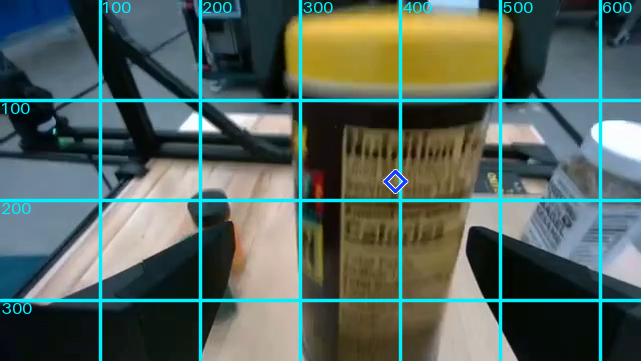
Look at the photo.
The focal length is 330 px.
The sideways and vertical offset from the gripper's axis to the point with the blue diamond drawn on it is zero centimetres right and three centimetres up.
